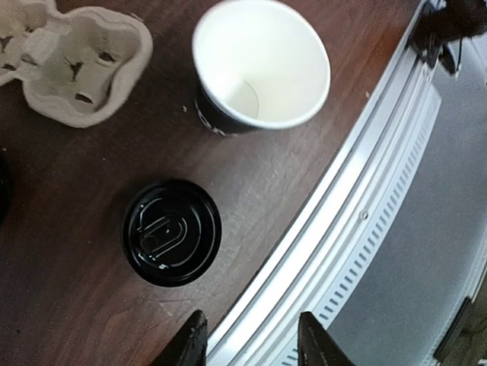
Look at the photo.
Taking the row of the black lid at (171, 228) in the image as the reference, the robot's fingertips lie below it.
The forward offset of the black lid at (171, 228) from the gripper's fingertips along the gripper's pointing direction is 11.4 centimeters.
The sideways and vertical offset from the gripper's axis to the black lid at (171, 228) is 6.9 centimeters to the left and 2.9 centimeters down.
